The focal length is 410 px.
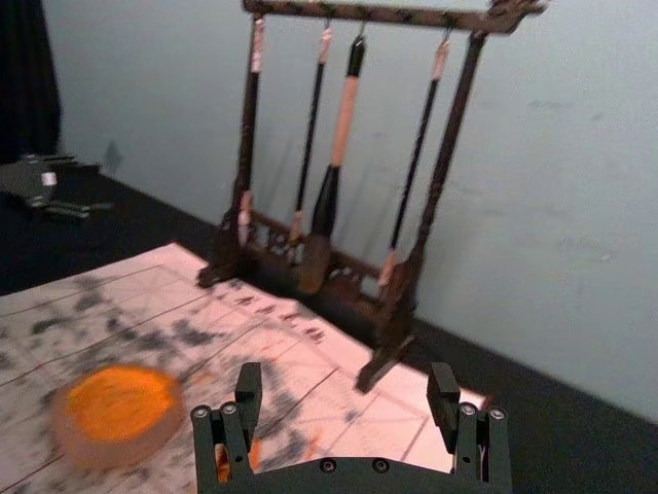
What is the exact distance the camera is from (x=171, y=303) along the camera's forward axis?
48.3 centimetres

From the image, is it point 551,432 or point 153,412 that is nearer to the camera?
point 153,412

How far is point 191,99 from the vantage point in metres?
0.682

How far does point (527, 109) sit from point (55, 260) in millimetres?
599

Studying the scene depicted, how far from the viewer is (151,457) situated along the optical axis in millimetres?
299

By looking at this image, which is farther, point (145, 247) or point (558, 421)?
point (145, 247)

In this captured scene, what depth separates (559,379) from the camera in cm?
46.0

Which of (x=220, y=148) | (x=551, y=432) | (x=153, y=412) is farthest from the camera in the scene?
(x=220, y=148)

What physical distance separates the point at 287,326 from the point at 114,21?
67.7 cm

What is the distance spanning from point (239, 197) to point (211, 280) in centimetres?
11.6

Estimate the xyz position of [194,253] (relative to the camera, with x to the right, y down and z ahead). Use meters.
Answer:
(-0.197, 0.010, 0.605)

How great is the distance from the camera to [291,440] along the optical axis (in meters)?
0.330

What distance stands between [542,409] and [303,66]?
50.0cm

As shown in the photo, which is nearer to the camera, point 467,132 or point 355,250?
point 467,132

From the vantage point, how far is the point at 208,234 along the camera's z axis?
2.204ft

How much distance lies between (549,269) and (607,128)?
152 millimetres

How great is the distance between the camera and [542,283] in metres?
0.449

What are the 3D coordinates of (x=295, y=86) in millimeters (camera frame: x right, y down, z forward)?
(-43, -223, 561)

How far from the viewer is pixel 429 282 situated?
52.1cm

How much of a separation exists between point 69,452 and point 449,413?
28.0 cm

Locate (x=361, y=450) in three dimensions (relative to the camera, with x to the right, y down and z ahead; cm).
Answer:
(2.9, 16.8, 33.2)

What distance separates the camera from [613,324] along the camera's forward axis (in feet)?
1.384

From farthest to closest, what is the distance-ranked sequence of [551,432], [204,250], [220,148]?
[220,148]
[204,250]
[551,432]
